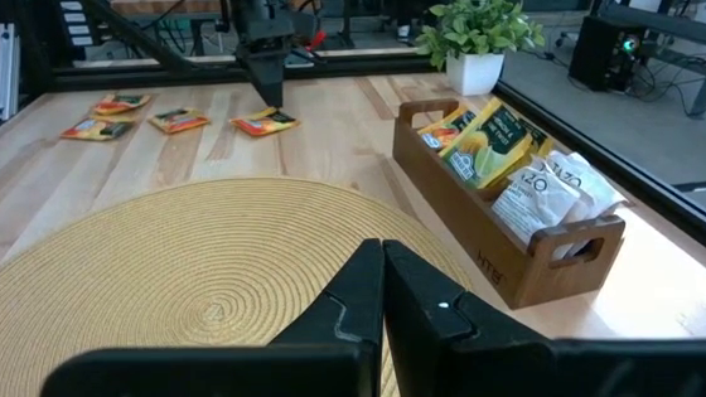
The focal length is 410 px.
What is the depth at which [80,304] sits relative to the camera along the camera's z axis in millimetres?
287

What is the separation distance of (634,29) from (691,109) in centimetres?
70.4

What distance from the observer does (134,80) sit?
2.257 feet

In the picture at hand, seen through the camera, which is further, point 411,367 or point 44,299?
point 44,299

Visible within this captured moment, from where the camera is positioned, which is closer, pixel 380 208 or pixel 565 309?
pixel 565 309

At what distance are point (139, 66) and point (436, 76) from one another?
53.7 cm

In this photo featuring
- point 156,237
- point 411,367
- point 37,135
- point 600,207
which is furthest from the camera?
point 37,135

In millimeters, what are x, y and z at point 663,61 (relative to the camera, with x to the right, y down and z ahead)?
(2453, -1085, 3194)

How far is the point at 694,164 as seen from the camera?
229.1cm

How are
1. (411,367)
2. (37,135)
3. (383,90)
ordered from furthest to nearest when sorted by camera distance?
(383,90) > (37,135) > (411,367)

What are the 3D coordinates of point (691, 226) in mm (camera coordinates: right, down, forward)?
(305, 25, 366)

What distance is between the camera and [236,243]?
345mm

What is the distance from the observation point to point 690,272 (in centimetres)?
32.3

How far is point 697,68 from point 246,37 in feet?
12.123

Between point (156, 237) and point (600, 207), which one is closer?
point (600, 207)

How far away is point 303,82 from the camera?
2.346 ft

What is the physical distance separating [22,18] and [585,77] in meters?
3.762

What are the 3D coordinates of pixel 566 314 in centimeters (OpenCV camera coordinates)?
(15.0, 8.1, 28.7)

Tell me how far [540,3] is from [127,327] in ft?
16.876

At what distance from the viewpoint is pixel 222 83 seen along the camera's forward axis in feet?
2.320

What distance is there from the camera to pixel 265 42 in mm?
511

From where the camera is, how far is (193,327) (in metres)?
0.271

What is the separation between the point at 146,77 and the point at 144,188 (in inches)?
14.28
